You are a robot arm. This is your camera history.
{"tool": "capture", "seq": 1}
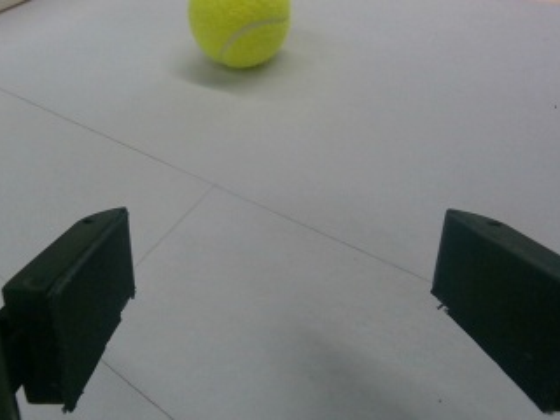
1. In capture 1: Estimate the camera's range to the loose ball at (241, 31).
22.5 cm.
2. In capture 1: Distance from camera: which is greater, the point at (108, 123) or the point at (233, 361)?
The point at (108, 123).
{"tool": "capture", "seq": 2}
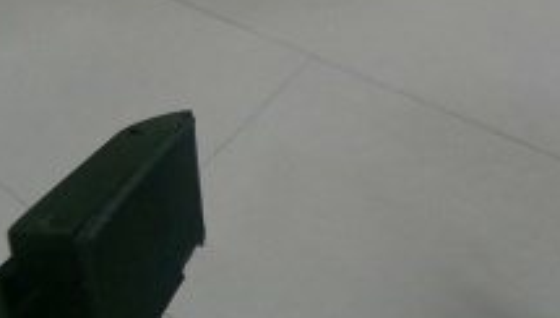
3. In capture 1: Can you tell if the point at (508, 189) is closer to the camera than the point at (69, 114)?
Yes.
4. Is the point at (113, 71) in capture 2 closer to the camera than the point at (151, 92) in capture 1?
Yes.
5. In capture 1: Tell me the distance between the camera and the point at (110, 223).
8.5 cm.
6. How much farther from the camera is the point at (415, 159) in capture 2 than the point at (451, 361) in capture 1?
2.6 cm.
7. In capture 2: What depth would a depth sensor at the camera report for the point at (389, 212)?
15.4 cm.
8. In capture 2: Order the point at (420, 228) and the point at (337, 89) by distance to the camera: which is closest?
The point at (420, 228).
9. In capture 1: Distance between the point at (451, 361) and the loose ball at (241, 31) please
20.0 cm.
